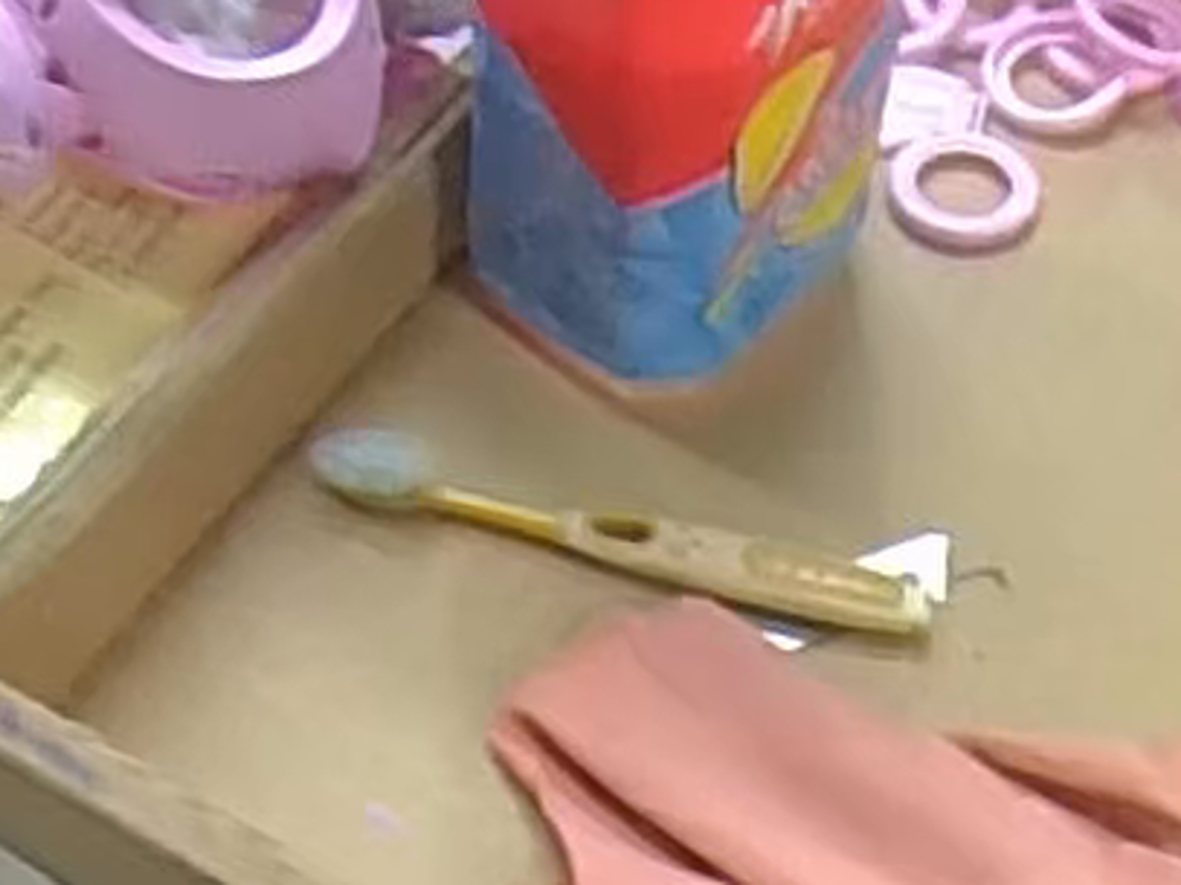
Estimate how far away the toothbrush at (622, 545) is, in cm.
47.4
